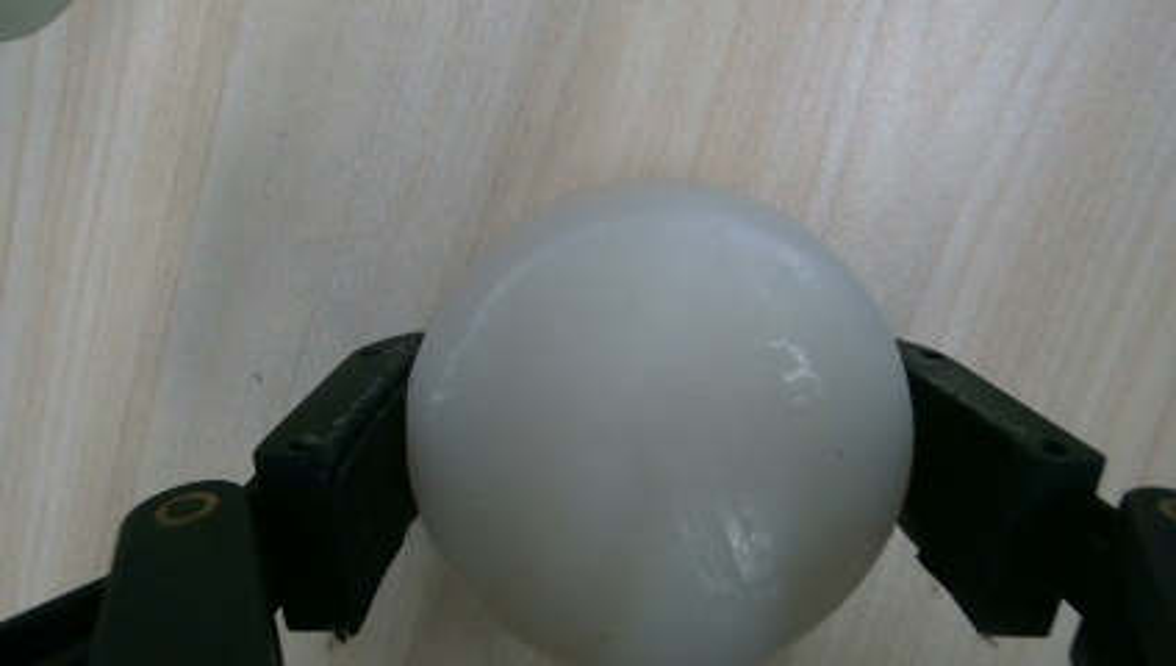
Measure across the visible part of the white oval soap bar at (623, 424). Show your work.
Actual size ≈ 6.2 cm
Edges: (409, 424), (911, 424)
Size in pixels = 911 − 409 = 502 px
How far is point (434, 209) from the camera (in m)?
0.105
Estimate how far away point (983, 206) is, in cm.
10.2
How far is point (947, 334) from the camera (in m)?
0.105
